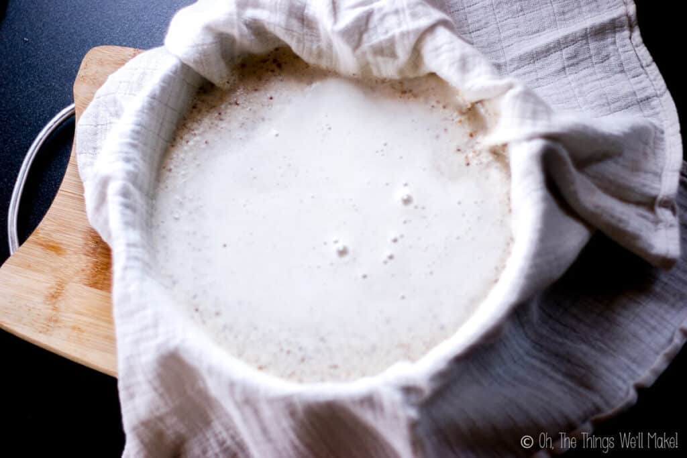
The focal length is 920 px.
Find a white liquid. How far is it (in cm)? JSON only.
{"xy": [331, 219], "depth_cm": 45.5}
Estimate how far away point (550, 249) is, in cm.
42.7
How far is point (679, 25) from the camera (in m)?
0.60
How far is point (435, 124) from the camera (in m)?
0.47
